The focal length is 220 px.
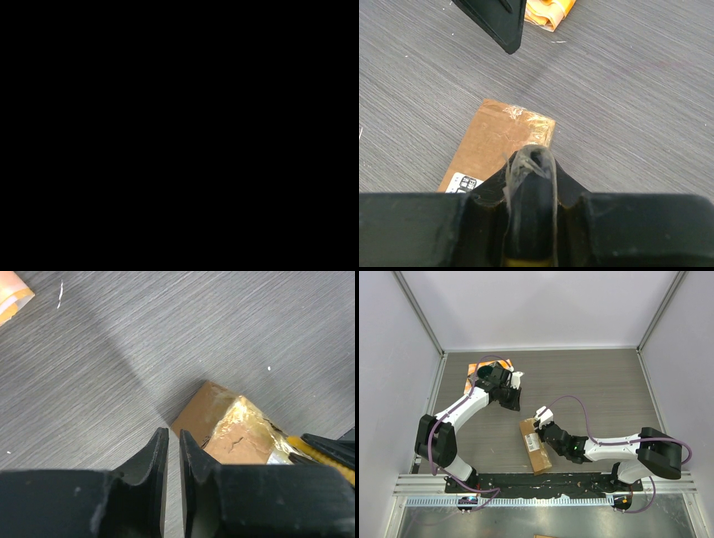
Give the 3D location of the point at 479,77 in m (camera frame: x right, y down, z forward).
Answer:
(-0.079, -0.076, 0.298)

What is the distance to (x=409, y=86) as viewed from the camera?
0.287 m

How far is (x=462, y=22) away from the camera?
13.07 inches

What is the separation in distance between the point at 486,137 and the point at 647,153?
7.95 inches

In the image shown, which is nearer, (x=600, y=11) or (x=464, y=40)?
(x=464, y=40)

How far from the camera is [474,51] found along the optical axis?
313 millimetres

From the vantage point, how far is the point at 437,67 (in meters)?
0.300

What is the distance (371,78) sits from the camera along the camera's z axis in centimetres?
28.8

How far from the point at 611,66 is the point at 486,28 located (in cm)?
21.8

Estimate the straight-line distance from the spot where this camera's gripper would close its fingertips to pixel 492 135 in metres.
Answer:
0.051

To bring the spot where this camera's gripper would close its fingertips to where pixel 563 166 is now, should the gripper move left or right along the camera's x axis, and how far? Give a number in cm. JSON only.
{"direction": "right", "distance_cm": 3.4}

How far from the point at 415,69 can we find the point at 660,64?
355 millimetres

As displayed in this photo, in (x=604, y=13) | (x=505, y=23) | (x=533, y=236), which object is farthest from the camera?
(x=604, y=13)

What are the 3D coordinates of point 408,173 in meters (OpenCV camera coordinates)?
(-0.147, 0.046, 0.246)

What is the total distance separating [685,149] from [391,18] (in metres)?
0.458

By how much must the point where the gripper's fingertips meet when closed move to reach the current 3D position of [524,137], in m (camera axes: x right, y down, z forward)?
(-0.008, -0.014, 0.035)

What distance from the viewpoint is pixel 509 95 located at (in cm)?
28.9

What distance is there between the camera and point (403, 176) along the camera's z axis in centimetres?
24.4

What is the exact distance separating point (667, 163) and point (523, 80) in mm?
213

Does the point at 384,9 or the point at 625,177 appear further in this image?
the point at 384,9

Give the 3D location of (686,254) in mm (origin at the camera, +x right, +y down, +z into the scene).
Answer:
(20, 16, 28)

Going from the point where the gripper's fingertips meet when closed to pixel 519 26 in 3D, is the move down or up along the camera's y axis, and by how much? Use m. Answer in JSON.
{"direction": "up", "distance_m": 0.102}

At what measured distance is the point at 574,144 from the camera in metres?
0.270

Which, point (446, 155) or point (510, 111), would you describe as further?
point (446, 155)

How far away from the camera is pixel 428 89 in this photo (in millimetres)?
286

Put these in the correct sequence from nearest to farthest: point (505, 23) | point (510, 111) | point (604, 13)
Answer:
point (505, 23) < point (510, 111) < point (604, 13)

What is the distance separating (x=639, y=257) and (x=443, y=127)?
274 mm
